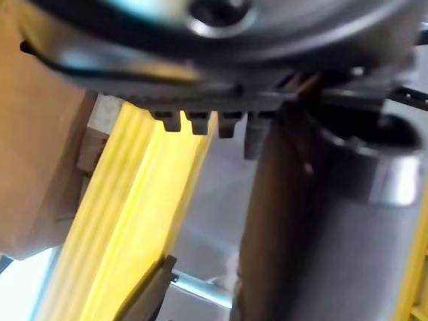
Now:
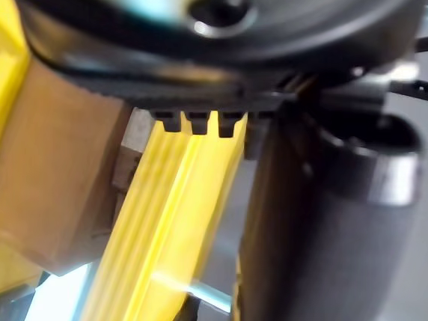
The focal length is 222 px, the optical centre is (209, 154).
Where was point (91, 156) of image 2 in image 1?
[54, 137]
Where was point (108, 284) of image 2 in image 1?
[78, 256]
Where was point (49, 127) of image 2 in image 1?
[6, 105]
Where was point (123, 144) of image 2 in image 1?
[89, 125]
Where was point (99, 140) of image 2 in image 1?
[62, 120]
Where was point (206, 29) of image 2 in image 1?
moved
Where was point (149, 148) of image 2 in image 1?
[119, 123]
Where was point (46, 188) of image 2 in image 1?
[3, 170]
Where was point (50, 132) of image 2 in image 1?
[7, 111]
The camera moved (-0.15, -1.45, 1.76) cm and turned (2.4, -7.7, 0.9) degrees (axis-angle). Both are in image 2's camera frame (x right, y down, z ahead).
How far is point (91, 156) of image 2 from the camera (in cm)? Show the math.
Same point in image 1: (54, 137)
Lens distortion: small
Without the rotation = (54, 137) rotated by (-2.4, 7.7, -0.9) degrees = (95, 149)
Shift in y = 149 - 156 = -7 px, too small to triangulate
Depth by eye: about 47.5 cm
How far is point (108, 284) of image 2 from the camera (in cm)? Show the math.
Same point in image 1: (78, 256)
Lens distortion: small
Without the rotation = (78, 256) rotated by (-2.4, 7.7, -0.9) degrees = (115, 262)
Shift in y = 262 - 284 = -22 px
Pixels from centre = 262 - 154 = 108 px
Depth = (focal length * move down - pixels from centre * move ahead) / shift = (222 * (-1.45) - 108 * 1.76) / (-22) = (-321.9 - 190.08) / (-22) = -511.98 / (-22) = 23.3 cm
